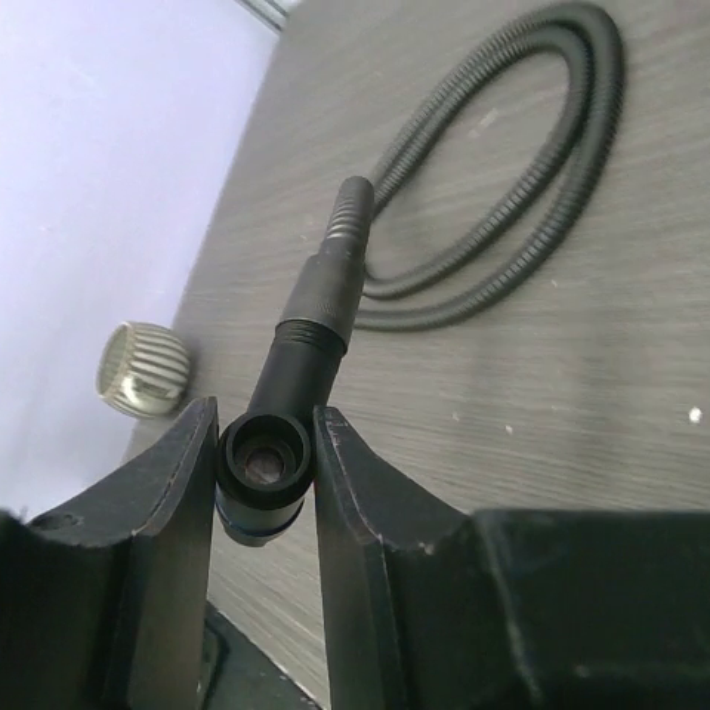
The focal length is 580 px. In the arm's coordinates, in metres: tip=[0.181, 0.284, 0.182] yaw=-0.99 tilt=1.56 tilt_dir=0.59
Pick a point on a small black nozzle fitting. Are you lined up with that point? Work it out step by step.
Small black nozzle fitting: at (268, 466)
Where the gripper would land if lowered straight down: (265, 424)
Offset right in the image ≈ 0.005 m
Offset up in the image ≈ -0.015 m
Image right, in the arm's axes = (cos(yaw), sin(yaw)) = (cos(-0.99), sin(-0.99)) = (0.549, -0.836)
Image up, in the arm's axes = (-sin(yaw), cos(yaw)) = (0.836, 0.549)
Move = offset right · image right + offset up · image up = 0.005 · (0.549, -0.836) + (-0.015) · (0.836, 0.549) = (-0.010, -0.012) m
Target = tip + move = (0.181, 0.284) + (-0.010, -0.012) = (0.171, 0.272) m
Length of the move = √((-0.010)² + (-0.012)²) = 0.016 m
Lined up (within 0.02 m)? 0.016 < 0.02, so yes
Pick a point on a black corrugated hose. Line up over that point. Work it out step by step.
Black corrugated hose: at (577, 30)
Where the gripper would land if lowered straight down: (265, 424)
Offset right in the image ≈ 0.094 m
Offset up in the image ≈ 0.272 m
Image right, in the arm's axes = (cos(yaw), sin(yaw)) = (cos(-0.99), sin(-0.99)) = (0.549, -0.836)
Image up, in the arm's axes = (-sin(yaw), cos(yaw)) = (0.836, 0.549)
Move = offset right · image right + offset up · image up = 0.094 · (0.549, -0.836) + 0.272 · (0.836, 0.549) = (0.279, 0.071) m
Target = tip + move = (0.181, 0.284) + (0.279, 0.071) = (0.460, 0.355) m
Length of the move = √(0.279² + 0.071²) = 0.288 m
Lined up before the move (within 0.02 m)? 0.288 ≥ 0.02, so no
